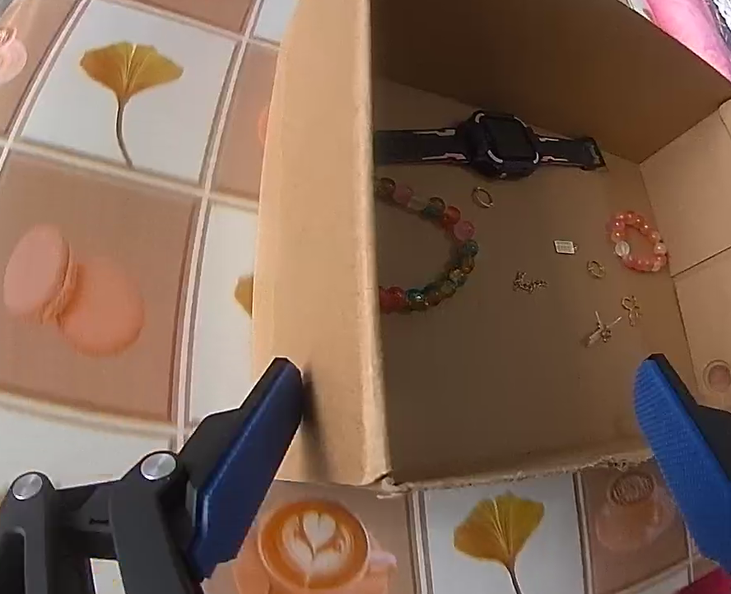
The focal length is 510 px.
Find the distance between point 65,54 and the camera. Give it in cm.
I'd estimate 19.6 centimeters.
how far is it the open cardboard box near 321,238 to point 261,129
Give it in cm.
roughly 12.9 centimeters
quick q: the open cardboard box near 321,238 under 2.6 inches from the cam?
no
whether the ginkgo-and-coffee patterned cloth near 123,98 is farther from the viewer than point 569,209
no
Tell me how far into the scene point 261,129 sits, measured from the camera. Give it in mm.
235 millimeters, roughly.
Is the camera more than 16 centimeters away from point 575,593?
yes
